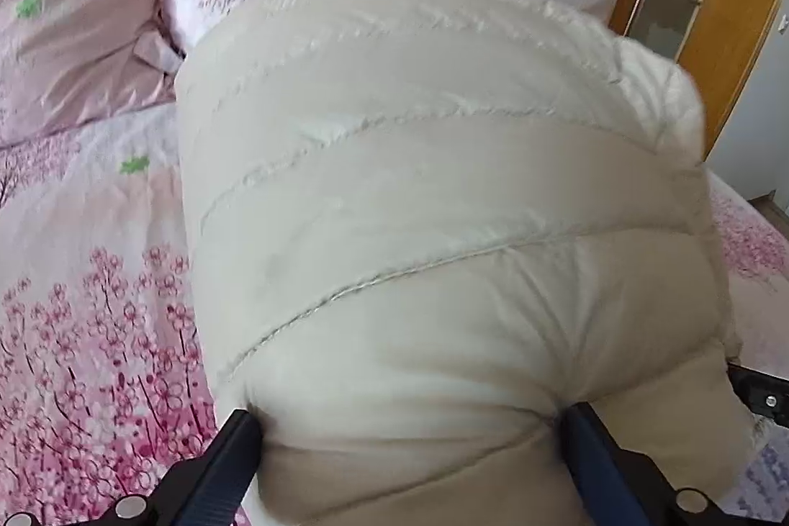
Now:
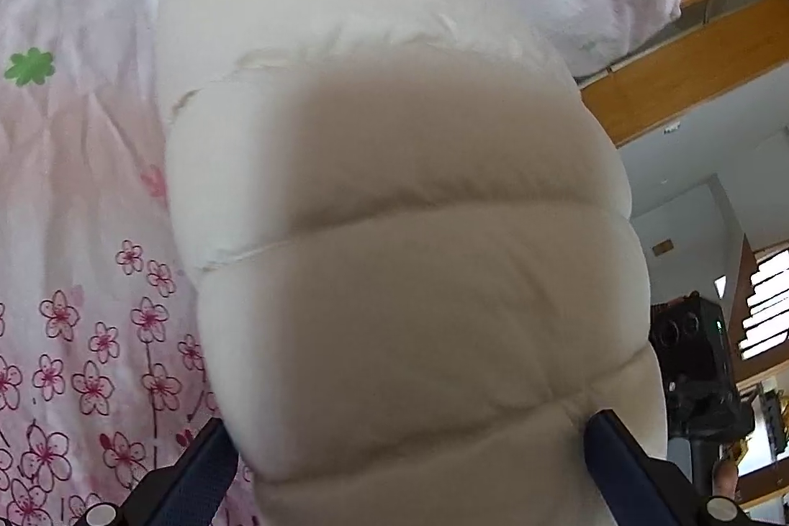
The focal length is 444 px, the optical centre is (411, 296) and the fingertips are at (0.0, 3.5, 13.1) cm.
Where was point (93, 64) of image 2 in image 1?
[173, 152]
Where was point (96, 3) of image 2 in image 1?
[169, 125]
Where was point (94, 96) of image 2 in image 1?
[176, 165]
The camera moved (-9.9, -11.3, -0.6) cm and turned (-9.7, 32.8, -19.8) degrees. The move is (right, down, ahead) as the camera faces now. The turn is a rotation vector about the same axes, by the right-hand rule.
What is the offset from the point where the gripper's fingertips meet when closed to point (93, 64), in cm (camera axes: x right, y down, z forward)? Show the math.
Same point in image 1: (173, 152)
Lens distortion: large, but it mostly cancels out here
Corrected for the turn = (173, 152) rotated by (9.7, -32.8, 19.8) degrees = (-287, -311)
Parallax in x = -287 - 93 = -380 px
Pixels from centre = -287 - 411 = -698 px
Depth = (focal length * move right - pixels from centre * move ahead) / parallax = (444 * (-9.9) - (-698) * (-0.6)) / (-380) = (-4395.6 - 418.8) / (-380) = -4814.4 / (-380) = 12.7 cm
Right of the camera ≈ -13.0 cm
Down from the camera ≈ -9.5 cm
From the fingertips = (right, down, depth) - fingertips = (-13.0, -9.5, 12.7) - (0.0, 3.5, 13.1) = (-13.0, -13.0, -0.4) cm
Between the fingers? no
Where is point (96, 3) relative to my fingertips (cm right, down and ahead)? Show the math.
Same point in image 1: (169, 125)
Lens distortion: large, but it mostly cancels out here
Corrected for the turn = (169, 125) rotated by (9.7, -32.8, 19.8) degrees = (-285, -374)
Parallax in x = -285 - 96 = -381 px
Pixels from centre = -285 - 411 = -696 px
Depth = (focal length * move right - pixels from centre * move ahead) / parallax = (444 * (-9.9) - (-696) * (-0.6)) / (-381) = (-4395.6 - 417.6) / (-381) = -4813.2 / (-381) = 12.6 cm
Right of the camera ≈ -14.0 cm
Down from the camera ≈ -13.1 cm
From the fingertips = (right, down, depth) - fingertips = (-14.0, -13.1, 12.6) - (0.0, 3.5, 13.1) = (-14.0, -16.6, -0.5) cm
Between the fingers? no
